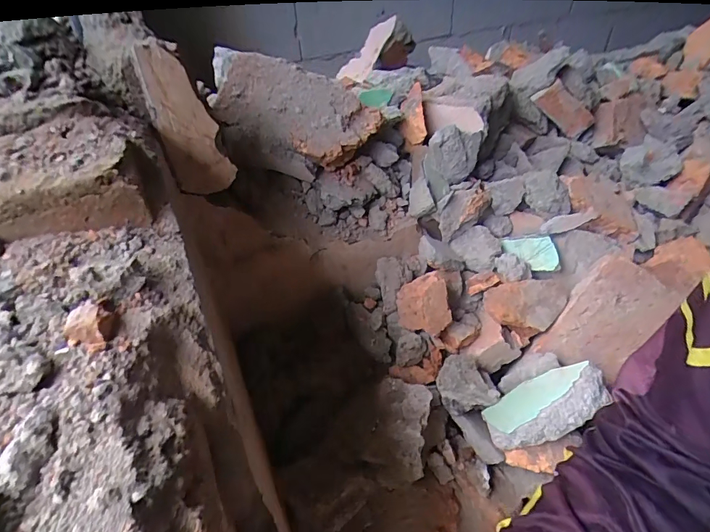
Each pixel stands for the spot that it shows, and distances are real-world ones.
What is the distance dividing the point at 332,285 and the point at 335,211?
3.65 inches

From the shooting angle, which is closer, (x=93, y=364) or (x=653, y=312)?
(x=93, y=364)

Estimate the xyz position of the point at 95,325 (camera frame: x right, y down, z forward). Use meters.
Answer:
(-0.121, 0.028, 0.191)

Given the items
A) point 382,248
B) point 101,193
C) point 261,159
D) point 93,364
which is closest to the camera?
point 93,364

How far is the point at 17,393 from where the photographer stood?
6.71 inches

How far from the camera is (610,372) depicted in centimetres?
45.8

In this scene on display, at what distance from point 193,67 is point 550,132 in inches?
22.83

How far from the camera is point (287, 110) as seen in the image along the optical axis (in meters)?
0.46

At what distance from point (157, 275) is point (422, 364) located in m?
0.33

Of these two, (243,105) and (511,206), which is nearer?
(243,105)

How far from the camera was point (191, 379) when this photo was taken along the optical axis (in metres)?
0.21

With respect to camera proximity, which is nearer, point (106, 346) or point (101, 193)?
point (106, 346)

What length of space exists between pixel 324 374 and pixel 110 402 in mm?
318

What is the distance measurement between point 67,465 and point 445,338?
15.22 inches

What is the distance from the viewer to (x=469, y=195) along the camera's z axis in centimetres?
52.9

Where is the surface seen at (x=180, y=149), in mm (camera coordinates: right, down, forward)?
(-146, -97, 340)

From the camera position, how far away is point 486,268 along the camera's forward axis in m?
0.53

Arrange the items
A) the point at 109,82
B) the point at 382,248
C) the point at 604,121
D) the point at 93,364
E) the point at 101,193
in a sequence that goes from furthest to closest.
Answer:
1. the point at 604,121
2. the point at 382,248
3. the point at 109,82
4. the point at 101,193
5. the point at 93,364

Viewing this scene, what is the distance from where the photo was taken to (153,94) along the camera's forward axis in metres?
0.31

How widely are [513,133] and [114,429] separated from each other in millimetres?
678

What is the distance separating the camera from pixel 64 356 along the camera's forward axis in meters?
0.19

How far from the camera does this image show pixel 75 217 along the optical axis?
23.9 cm

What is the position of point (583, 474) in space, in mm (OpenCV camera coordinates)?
(162, 148, 289)
